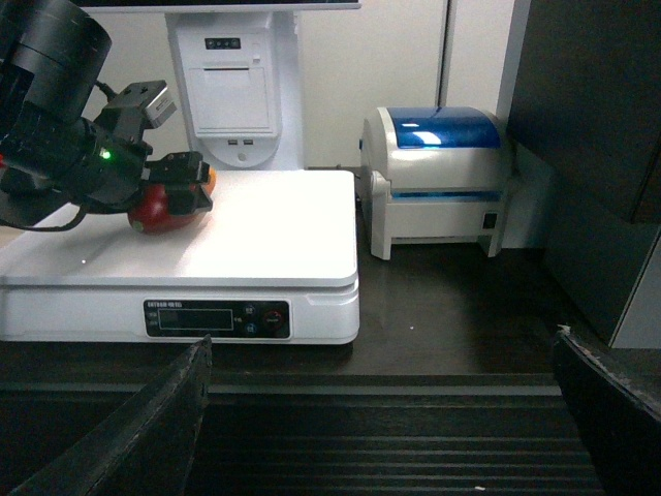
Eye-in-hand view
From the viewpoint of this shot, is the point at <358, 428> under 0.76 m away? (yes/no)
Answer: yes
Depth reading at the mango @ <153, 210>, in m? Reply in plain English.
Answer: The distance from the camera to the mango @ <153, 210> is 0.390 m.
How far is the checkout @ <413, 352> from where the picture was taken, in m? Reply in plain English.
Answer: The distance from the camera to the checkout @ <413, 352> is 0.410 m.
Depth of the point at <63, 74> from the viewer, in m? Reply in plain English.
Answer: The estimated depth of the point at <63, 74> from the camera is 0.267 m.
Tell me: the point at <32, 380> or the point at <612, 134>, which is nearer the camera? Reply in plain English.
Answer: Looking at the point at <32, 380> and the point at <612, 134>, what sits nearer the lens is the point at <612, 134>.
What is the distance between the camera and the point at <573, 121>, in m? Reply in plain English.
Answer: The range from the camera to the point at <573, 121> is 0.354 m.
Distance of the mango @ <153, 210> relative to the checkout @ <413, 352>, in m? Reply in plain English.
Answer: The direct distance between the checkout @ <413, 352> and the mango @ <153, 210> works out to 0.285 m.
